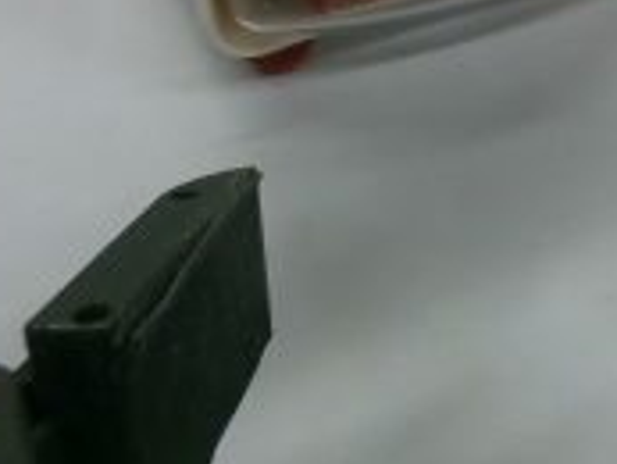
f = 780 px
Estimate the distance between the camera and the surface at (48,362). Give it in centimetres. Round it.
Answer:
7 cm.
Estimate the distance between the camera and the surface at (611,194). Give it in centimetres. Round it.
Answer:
16 cm.
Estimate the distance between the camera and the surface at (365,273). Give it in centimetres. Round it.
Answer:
15 cm.
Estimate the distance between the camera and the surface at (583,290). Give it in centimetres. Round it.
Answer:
15 cm.
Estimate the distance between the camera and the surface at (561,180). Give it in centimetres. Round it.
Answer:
16 cm.
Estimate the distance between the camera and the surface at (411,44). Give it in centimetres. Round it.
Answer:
19 cm.
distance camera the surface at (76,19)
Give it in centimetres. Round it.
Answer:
20 cm.
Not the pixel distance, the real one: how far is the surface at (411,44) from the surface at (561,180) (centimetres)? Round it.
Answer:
5 cm.
